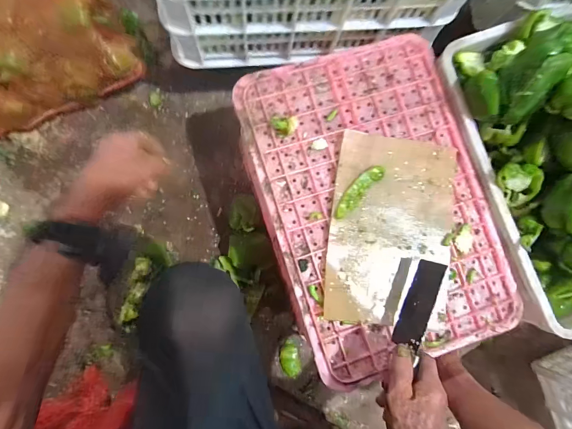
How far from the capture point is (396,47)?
0.528m

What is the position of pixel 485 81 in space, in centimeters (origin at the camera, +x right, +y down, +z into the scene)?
(30.2, -20.2, 47.6)

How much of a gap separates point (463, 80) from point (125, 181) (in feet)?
1.735

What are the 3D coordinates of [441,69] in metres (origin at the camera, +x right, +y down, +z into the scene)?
(0.260, -0.242, 0.526)

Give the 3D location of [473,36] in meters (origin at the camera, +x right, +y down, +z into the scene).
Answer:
(0.314, -0.299, 0.527)

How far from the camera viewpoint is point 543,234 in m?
0.501

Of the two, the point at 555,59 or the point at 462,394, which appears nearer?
the point at 555,59

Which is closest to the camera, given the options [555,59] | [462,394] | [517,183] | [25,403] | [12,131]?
[25,403]

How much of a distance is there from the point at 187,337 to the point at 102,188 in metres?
0.200

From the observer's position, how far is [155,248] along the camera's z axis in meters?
0.722

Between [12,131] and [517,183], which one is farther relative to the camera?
[12,131]

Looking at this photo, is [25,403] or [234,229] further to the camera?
[234,229]

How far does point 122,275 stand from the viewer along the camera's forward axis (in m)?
0.704

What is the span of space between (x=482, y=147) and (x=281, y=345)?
0.569m

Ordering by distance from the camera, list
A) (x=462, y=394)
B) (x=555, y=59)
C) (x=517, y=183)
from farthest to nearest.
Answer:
(x=462, y=394) > (x=517, y=183) > (x=555, y=59)

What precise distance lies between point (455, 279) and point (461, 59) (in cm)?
36.9

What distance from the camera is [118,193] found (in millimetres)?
377

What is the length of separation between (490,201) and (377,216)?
187 mm

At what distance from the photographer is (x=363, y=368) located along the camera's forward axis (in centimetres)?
47.8

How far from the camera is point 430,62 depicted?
53.1 cm

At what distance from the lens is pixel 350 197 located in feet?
1.611

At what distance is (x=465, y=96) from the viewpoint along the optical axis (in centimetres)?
50.1

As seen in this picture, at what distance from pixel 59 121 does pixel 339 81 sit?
0.638m
